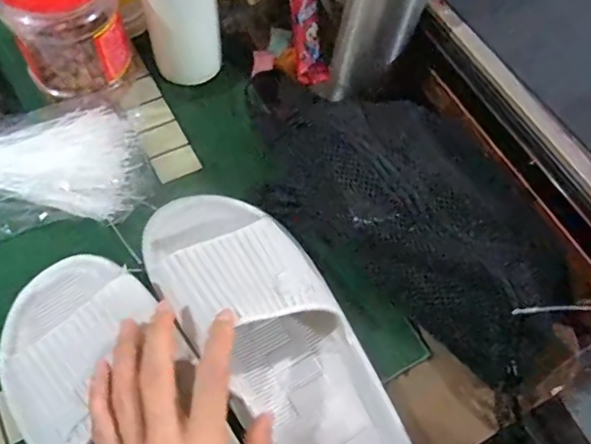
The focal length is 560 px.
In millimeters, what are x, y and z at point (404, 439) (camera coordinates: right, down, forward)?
(74, 149, 381)

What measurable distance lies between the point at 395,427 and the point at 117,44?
0.393 meters

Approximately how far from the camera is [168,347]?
1.123 feet

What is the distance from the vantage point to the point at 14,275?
0.621m

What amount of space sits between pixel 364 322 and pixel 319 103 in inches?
8.19

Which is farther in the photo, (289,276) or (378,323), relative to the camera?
(378,323)

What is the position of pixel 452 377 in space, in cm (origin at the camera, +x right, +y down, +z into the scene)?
(12.1, 11.9, 42.9)

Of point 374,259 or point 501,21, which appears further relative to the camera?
point 501,21

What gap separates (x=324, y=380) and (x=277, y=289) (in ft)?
0.248

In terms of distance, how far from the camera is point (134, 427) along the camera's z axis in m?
0.319

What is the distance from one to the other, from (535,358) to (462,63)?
0.246m

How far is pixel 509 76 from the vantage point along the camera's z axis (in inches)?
17.07

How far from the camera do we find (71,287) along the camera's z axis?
0.420 m

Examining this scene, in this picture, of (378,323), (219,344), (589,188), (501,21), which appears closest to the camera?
(219,344)

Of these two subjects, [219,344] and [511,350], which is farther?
[511,350]

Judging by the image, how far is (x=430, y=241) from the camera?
1.497 feet

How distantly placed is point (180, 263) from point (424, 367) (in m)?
0.202

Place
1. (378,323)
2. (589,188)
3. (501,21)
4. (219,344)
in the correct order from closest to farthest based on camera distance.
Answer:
(219,344), (589,188), (378,323), (501,21)

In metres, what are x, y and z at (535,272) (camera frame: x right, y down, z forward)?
(0.187, 0.040, 0.431)

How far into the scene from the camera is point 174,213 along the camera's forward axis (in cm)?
45.8

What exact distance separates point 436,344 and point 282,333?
0.402 ft

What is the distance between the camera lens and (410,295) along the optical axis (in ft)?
1.470

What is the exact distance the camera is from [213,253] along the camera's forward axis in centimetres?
40.8
